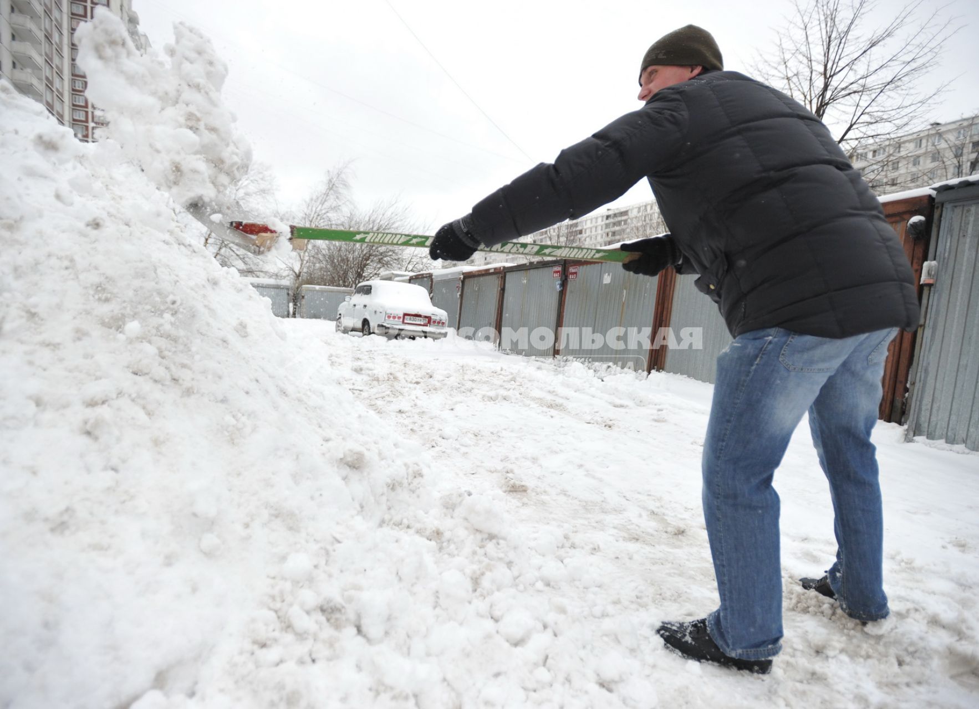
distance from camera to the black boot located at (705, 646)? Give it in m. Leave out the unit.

1.265

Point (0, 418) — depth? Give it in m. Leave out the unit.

1.045

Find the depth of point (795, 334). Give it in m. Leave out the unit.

1.154

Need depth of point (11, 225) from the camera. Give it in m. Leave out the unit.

1.306

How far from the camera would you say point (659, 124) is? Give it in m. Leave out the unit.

1.196

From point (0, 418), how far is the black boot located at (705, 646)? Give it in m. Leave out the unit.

1.484

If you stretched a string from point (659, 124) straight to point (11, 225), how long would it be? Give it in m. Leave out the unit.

1.462

